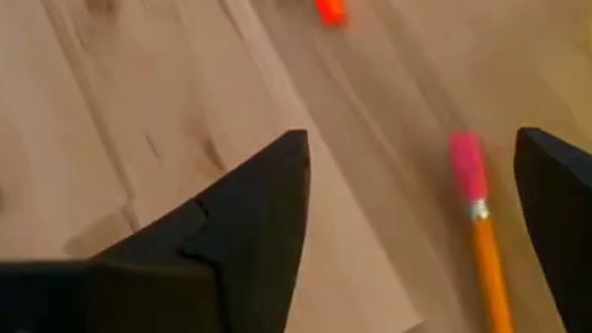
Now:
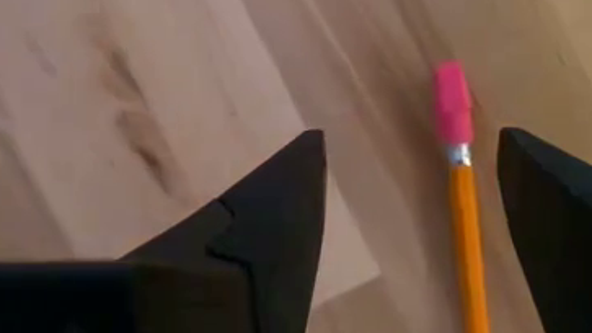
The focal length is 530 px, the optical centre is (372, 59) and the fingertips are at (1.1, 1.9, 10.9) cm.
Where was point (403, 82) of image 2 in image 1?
[429, 153]
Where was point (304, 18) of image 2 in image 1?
[347, 105]
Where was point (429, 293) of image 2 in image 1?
out of view
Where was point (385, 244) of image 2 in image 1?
[426, 296]
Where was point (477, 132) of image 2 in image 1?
[491, 188]
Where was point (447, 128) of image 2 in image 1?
[465, 186]
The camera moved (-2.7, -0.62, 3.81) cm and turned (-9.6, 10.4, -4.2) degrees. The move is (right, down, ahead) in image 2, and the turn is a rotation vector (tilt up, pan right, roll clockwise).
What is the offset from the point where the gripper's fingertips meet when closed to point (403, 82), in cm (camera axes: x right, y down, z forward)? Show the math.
Same point in image 1: (429, 153)
Lens distortion: small
With the camera's turn undone = (429, 153) rotated by (9.6, -10.4, 4.2) degrees = (329, 63)
Parallax in x = 329 - 403 = -74 px
Pixels from centre = 329 - 372 = -43 px
Depth = (focal length * move right - pixels from centre * move ahead) / parallax = (530 * (-2.7) - (-43) * 3.81) / (-74) = (-1431 - (-163.83)) / (-74) = -1267.17 / (-74) = 17.1 cm
Right of the camera = (x - centre x) * depth / focal length = (403 - 372) * 17.1 / 530 = 1.0 cm
Down from the camera = (y - centre y) * depth / focal length = (82 - 59) * 17.1 / 530 = 0.7 cm
Offset = (right, down, depth) - fingertips = (1.0, 0.7, 17.1) - (1.1, 1.9, 10.9) = (-0.1, -1.2, 6.2) cm
Between the fingers? no
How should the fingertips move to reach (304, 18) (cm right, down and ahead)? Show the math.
Same point in image 1: (347, 105)
Lens distortion: small
With the camera's turn undone = (347, 105) rotated by (9.6, -10.4, 4.2) degrees = (248, 10)
Parallax in x = 248 - 304 = -56 px
Pixels from centre = 248 - 372 = -124 px
Depth = (focal length * move right - pixels from centre * move ahead) / parallax = (530 * (-2.7) - (-124) * 3.81) / (-56) = (-1431 - (-472.44)) / (-56) = -958.56 / (-56) = 17.1 cm
Right of the camera = (x - centre x) * depth / focal length = (304 - 372) * 17.1 / 530 = -2.2 cm
Down from the camera = (y - centre y) * depth / focal length = (18 - 59) * 17.1 / 530 = -1.3 cm
Offset = (right, down, depth) - fingertips = (-2.2, -1.3, 17.1) - (1.1, 1.9, 10.9) = (-3.3, -3.2, 6.2) cm
Between the fingers? no
